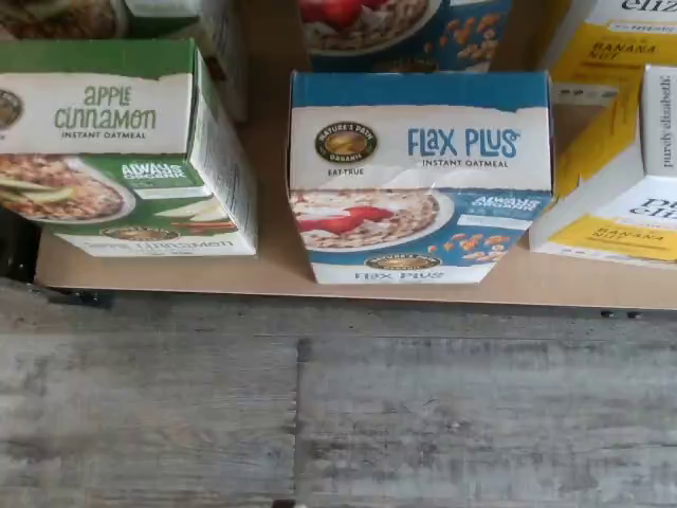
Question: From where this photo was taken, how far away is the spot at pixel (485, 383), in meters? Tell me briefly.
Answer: The spot at pixel (485, 383) sits 0.553 meters from the camera.

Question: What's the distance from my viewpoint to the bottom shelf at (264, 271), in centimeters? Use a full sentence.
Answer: The z-distance from the camera to the bottom shelf at (264, 271) is 49.7 centimeters.

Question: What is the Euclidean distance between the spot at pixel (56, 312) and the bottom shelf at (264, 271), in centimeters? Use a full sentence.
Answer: The distance of the spot at pixel (56, 312) from the bottom shelf at (264, 271) is about 21.7 centimeters.

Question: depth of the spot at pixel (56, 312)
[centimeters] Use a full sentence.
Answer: The distance from the camera to the spot at pixel (56, 312) is 57.8 centimeters.

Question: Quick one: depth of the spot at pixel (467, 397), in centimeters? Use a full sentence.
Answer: The spot at pixel (467, 397) has a depth from the camera of 55.2 centimeters.

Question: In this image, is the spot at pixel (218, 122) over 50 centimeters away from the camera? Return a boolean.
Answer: False

